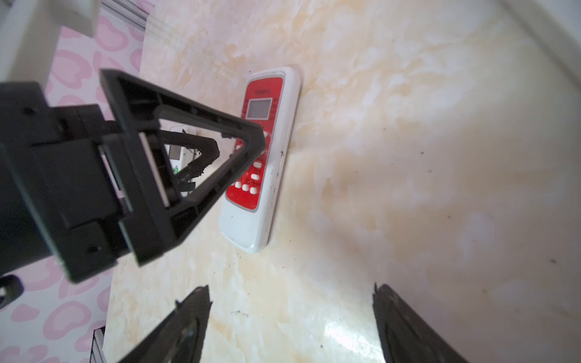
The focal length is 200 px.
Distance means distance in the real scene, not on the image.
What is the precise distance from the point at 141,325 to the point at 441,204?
1.355 ft

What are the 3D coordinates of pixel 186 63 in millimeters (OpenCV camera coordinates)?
(-153, -166, 304)

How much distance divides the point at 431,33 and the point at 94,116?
171 millimetres

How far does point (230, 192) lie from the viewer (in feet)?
0.558

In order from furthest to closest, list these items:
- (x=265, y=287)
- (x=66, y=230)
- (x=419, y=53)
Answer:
1. (x=265, y=287)
2. (x=419, y=53)
3. (x=66, y=230)

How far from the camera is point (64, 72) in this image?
0.441 meters

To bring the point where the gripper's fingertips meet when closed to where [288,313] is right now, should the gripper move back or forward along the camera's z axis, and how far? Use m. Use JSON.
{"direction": "forward", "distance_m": 0.047}

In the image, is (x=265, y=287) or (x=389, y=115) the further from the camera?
(x=265, y=287)

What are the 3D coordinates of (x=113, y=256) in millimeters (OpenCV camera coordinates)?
(-68, 27, 79)

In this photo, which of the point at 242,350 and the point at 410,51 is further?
the point at 242,350

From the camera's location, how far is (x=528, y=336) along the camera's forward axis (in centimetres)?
7.4

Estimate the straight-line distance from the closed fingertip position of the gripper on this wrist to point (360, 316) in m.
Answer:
0.048

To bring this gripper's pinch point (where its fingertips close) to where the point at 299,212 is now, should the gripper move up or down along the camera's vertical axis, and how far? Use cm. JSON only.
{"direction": "up", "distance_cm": 3.0}

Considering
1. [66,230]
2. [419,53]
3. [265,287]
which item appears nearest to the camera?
[66,230]

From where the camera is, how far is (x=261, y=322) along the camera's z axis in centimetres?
15.6

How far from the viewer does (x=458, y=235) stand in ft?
0.294

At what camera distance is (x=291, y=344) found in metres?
0.137

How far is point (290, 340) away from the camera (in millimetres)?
138

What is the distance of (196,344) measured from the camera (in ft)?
0.274

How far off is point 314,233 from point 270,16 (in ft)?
0.616

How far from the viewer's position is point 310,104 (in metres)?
0.149

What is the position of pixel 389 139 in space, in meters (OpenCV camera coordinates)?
(0.056, -0.022, 0.112)

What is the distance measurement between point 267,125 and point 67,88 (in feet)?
1.881

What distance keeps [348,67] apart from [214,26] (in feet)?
0.711

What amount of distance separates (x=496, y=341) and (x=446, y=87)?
0.338 feet

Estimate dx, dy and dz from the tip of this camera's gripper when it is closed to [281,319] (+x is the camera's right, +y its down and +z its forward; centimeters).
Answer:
(-0.4, 4.1, 5.0)

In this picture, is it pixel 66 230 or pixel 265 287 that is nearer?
pixel 66 230
